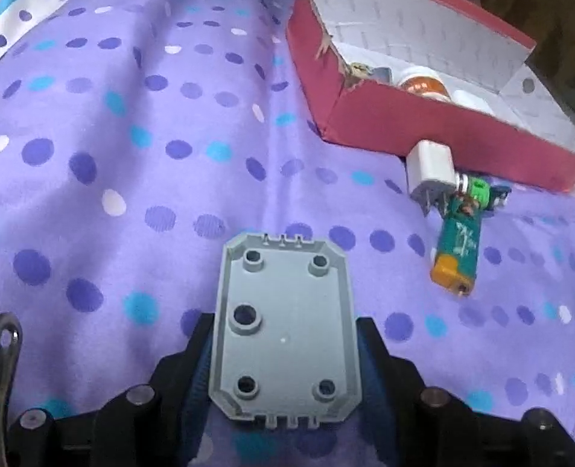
Operator: If I'm looking through this camera, how far away is the grey plate at (284, 332)? (Unit: meters) Answer in a sentence.
Robot: Seen from the camera, the grey plate at (284, 332) lies at a depth of 0.116 m.
Operator: Taking depth into account, what's the distance between the grey plate at (284, 332) and the red box at (420, 120)? (Unit: meters) Answer in a sentence.
Robot: The red box at (420, 120) lies at a distance from the grey plate at (284, 332) of about 0.158 m.
Operator: So how far away from us is point (551, 26) in this picture? (Unit: meters) Answer in a sentence.
Robot: Along the camera's viewing axis, point (551, 26) is 0.597 m out.
Operator: From where this photo was taken, how far away is the red box at (420, 120)? (Unit: meters) Answer in a sentence.
Robot: The red box at (420, 120) lies at roughly 0.208 m from the camera.
Operator: Camera-to-point (178, 68) range? (Unit: meters) Answer in a sentence.
Robot: The picture puts point (178, 68) at a depth of 0.194 m.
